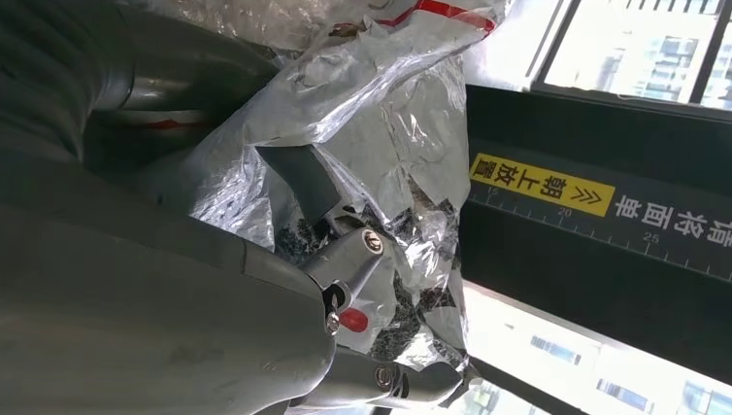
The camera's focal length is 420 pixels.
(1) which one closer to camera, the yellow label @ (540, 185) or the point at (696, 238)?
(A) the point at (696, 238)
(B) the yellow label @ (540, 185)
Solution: A
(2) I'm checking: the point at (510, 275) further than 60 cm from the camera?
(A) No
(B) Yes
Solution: A
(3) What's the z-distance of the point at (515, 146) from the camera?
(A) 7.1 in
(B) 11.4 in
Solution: B
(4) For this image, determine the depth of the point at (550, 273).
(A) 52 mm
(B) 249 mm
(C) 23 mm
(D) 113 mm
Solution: B
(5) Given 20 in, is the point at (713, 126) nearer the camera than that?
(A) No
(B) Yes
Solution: B
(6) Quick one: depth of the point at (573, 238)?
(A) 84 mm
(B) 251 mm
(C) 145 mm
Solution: B
